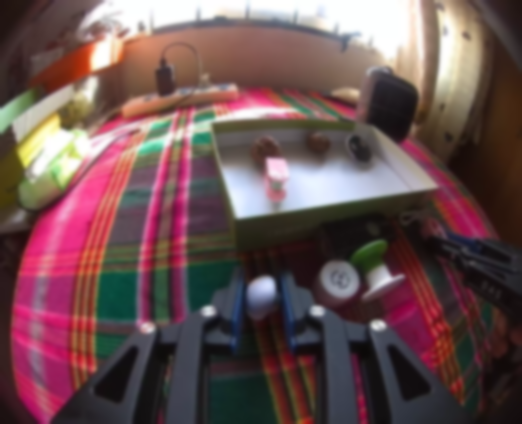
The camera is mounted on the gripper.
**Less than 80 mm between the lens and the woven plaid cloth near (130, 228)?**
No

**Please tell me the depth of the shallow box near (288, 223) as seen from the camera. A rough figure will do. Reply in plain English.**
Depth: 125 mm.

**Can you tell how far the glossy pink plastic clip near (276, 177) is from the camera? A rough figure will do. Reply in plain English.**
The camera is 154 mm from the glossy pink plastic clip near (276, 177).

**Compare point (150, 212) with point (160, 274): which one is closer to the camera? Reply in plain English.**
It looks like point (160, 274) is nearer.

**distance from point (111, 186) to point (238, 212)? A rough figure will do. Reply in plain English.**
I get 153 mm.

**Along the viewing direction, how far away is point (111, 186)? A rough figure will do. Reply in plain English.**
It's roughly 176 mm from the lens.

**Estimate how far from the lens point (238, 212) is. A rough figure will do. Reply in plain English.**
It's about 161 mm away.

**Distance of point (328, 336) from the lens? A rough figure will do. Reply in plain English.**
Maybe 63 mm.

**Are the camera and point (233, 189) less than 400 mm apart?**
Yes

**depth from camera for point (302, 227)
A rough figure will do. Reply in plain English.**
I'd say 132 mm.

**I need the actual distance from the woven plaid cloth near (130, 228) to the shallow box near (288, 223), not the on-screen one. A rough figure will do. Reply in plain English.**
About 130 mm apart.

